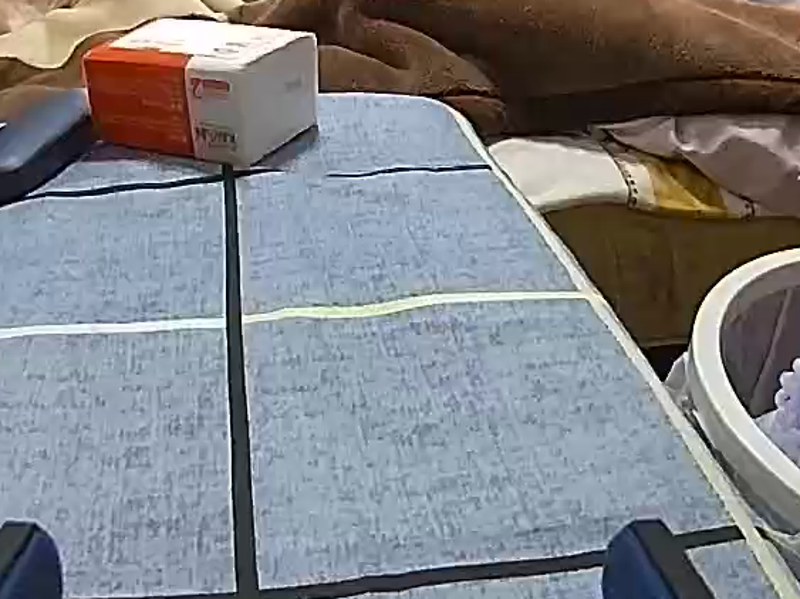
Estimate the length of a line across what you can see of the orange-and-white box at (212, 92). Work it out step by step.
Real size ≈ 15.4 cm
Edges: (84, 77), (314, 104)
Size in the image = √((314 − 84)² + (104 − 77)²) = 232 px
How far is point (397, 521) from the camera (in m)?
0.271
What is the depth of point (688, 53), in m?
0.771
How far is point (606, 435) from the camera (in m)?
0.302
